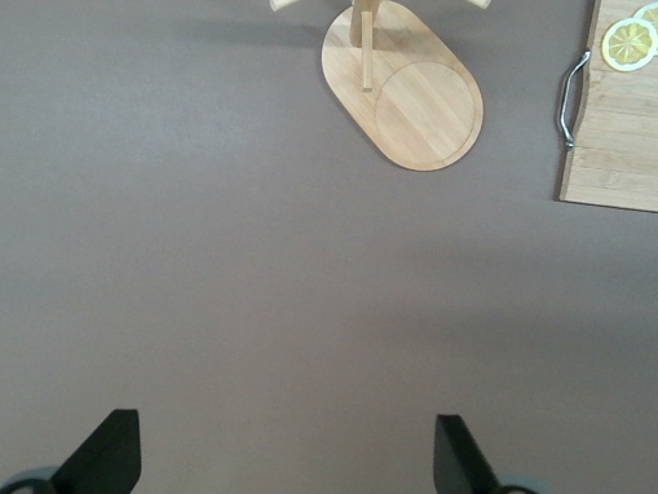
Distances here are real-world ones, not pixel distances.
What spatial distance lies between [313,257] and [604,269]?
14.51 inches

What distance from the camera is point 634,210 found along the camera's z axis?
2.051 ft

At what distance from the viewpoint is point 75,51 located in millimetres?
595

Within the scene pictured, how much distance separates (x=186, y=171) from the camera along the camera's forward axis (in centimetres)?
61.6

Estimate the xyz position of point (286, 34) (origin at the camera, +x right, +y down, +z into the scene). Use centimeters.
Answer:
(-5.1, -25.3, 59.6)

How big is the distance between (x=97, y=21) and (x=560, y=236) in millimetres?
622

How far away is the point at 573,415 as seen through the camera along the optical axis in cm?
66.4

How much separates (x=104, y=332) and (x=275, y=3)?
48.1 centimetres

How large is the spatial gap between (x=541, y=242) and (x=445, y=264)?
4.83 inches

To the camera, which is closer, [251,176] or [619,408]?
[251,176]

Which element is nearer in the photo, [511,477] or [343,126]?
[343,126]

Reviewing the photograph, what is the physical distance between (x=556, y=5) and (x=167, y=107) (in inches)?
18.85

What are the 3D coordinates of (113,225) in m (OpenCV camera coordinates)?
(-0.272, -0.027, 0.625)

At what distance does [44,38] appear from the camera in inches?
23.35

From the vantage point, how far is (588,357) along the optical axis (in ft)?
2.143

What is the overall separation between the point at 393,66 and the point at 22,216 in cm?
49.6

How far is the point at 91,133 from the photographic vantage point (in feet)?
1.997

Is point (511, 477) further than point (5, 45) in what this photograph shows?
Yes

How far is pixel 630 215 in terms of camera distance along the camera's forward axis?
0.628 meters

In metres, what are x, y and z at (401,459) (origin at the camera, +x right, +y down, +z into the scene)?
(0.097, 0.286, 0.671)

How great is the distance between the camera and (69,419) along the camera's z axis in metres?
0.660
